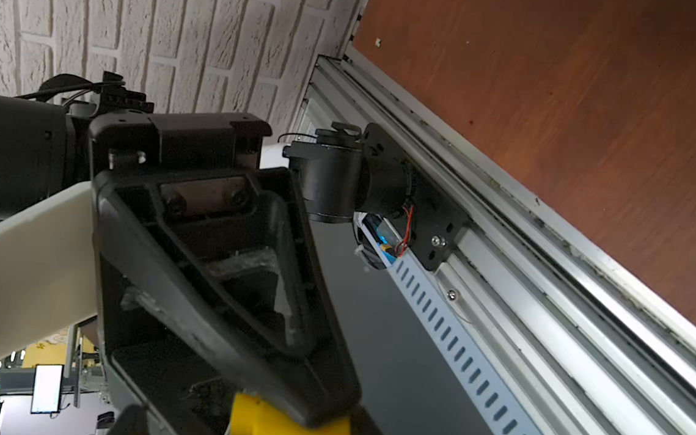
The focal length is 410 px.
Find the depth of the spot at pixel (123, 24).
[1] 1.785 m
[2] 0.979 m
[3] 0.295 m
[4] 0.538 m
Answer: [4] 0.538 m
Depth of the spot at pixel (505, 113) from the viewer?
[1] 0.410 m
[2] 0.610 m
Answer: [1] 0.410 m
how far away is the spot at pixel (107, 310) from the camera in this shot
[1] 0.033 m
[2] 0.133 m
[3] 0.066 m
[4] 0.268 m
Answer: [2] 0.133 m
In this image, is the spot at pixel (589, 384) over 0.5 m away from the camera?
[1] No
[2] Yes
Answer: [1] No
Find out if the spot at pixel (438, 251) is farther than 0.67 m from the camera
[1] No
[2] Yes
Answer: [1] No
